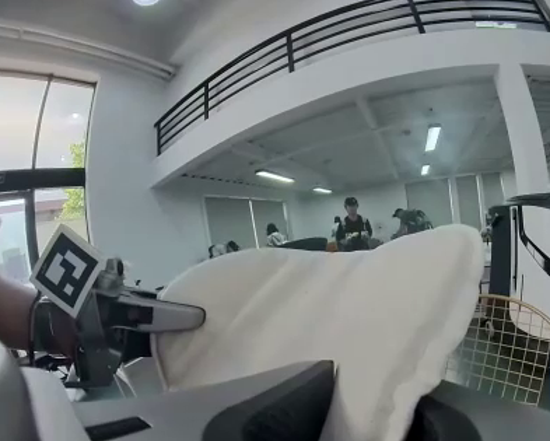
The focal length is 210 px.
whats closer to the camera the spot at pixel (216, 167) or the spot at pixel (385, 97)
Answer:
The spot at pixel (385, 97).
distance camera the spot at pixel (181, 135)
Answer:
3.91 m.
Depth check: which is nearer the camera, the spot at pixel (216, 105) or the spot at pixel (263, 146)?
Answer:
The spot at pixel (216, 105).
